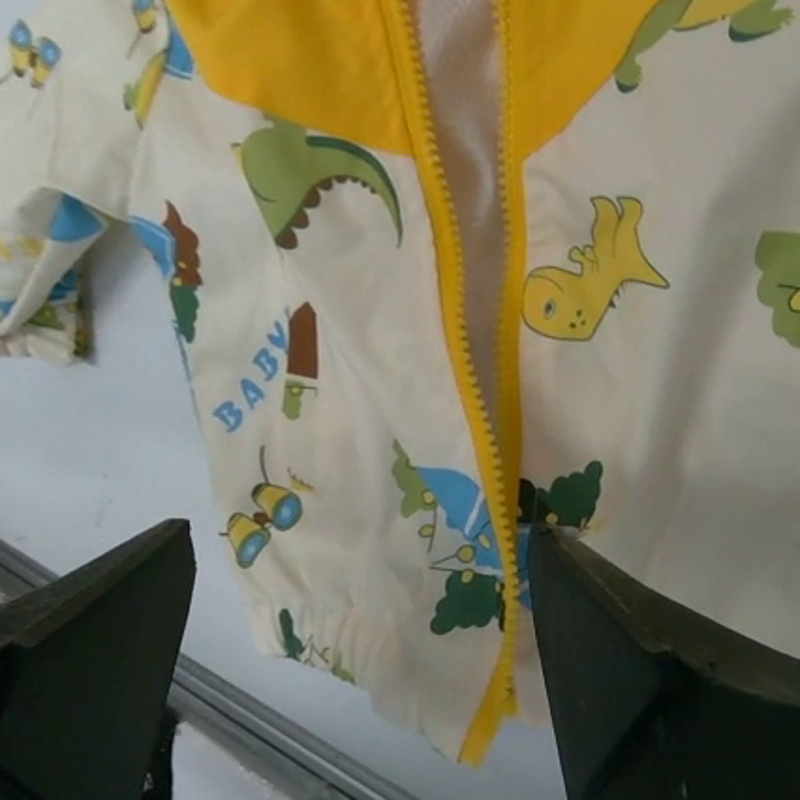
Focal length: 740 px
### From the wrist camera view, how far is the zipper seen at [496, 459] from the fingertips in inches? Roughly is fine.
3 in

